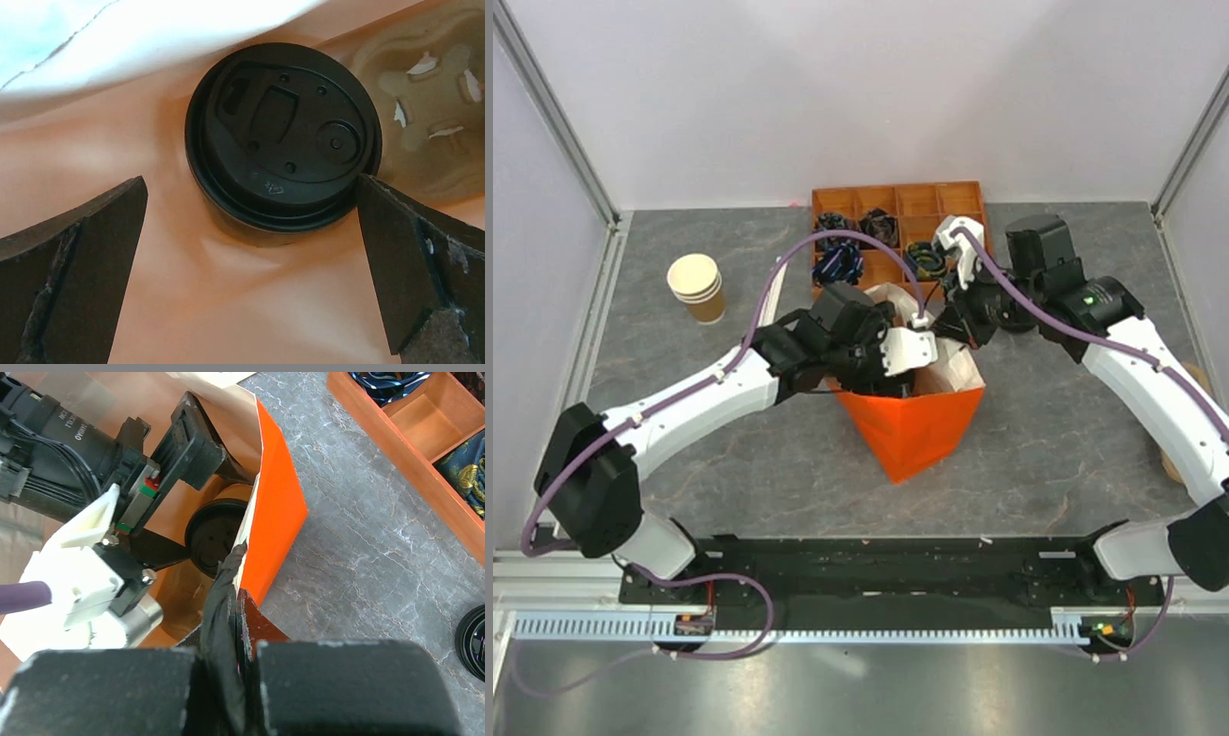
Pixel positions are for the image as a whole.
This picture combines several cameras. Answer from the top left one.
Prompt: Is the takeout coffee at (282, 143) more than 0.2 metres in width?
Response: No.

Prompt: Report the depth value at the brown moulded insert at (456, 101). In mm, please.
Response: Roughly 183 millimetres.

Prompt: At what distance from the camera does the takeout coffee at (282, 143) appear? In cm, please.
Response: Roughly 15.5 centimetres.

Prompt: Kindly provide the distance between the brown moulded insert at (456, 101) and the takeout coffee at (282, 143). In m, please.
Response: Roughly 0.096 metres.

